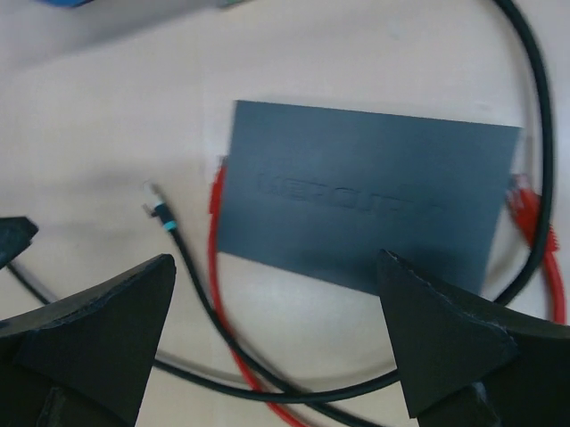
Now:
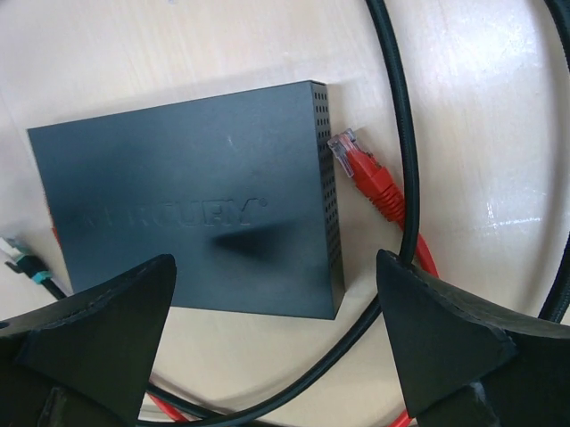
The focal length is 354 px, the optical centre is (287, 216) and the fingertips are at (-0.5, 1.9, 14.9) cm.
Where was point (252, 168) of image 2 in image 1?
[442, 181]
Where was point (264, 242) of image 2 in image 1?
[431, 243]
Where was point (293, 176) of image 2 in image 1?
[478, 196]
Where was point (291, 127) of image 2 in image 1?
[490, 158]
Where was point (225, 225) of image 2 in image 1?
[398, 220]
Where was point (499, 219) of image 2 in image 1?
out of view
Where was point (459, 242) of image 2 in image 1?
out of view
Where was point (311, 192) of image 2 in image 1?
[490, 212]
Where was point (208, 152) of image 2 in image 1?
[405, 159]
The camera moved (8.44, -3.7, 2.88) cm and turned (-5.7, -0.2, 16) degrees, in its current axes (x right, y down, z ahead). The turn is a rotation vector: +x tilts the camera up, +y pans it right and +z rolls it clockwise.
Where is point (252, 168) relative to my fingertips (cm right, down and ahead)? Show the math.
Match in image 1: (442, 181)
Lens distortion: small
Corrected for the turn = (442, 181) rotated by (5.7, 0.2, -16) degrees = (426, 103)
Disparity in x = 426 - 252 = 174 px
Pixels from centre = 426 - 287 = 139 px
Depth = (focal length * move right - pixels from centre * move ahead) / disparity = (354 * 8.44 - 139 * 2.88) / 174 = (2987.76 - 400.32) / 174 = 2587.44 / 174 = 14.9 cm
Right of the camera = (x - centre x) * depth / focal length = (252 - 287) * 14.9 / 354 = -1.5 cm
Down from the camera = (y - centre y) * depth / focal length = (168 - 216) * 14.9 / 354 = -2.0 cm
Offset = (right, down, depth) - fingertips = (-1.5, -2.0, 14.9) - (-0.5, 1.9, 14.9) = (-1.0, -3.9, 0.0) cm
Between the fingers? no
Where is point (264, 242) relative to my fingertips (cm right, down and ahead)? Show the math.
Match in image 1: (431, 243)
Lens distortion: small
Corrected for the turn = (431, 243) rotated by (5.7, 0.2, -16) degrees = (430, 167)
Disparity in x = 430 - 264 = 166 px
Pixels from centre = 430 - 287 = 143 px
Depth = (focal length * move right - pixels from centre * move ahead) / disparity = (354 * 8.44 - 143 * 2.88) / 166 = (2987.76 - 411.84) / 166 = 2575.92 / 166 = 15.5 cm
Right of the camera = (x - centre x) * depth / focal length = (264 - 287) * 15.5 / 354 = -1.0 cm
Down from the camera = (y - centre y) * depth / focal length = (242 - 216) * 15.5 / 354 = 1.1 cm
Offset = (right, down, depth) - fingertips = (-1.0, 1.1, 15.5) - (-0.5, 1.9, 14.9) = (-0.5, -0.8, 0.6) cm
Between the fingers? maybe
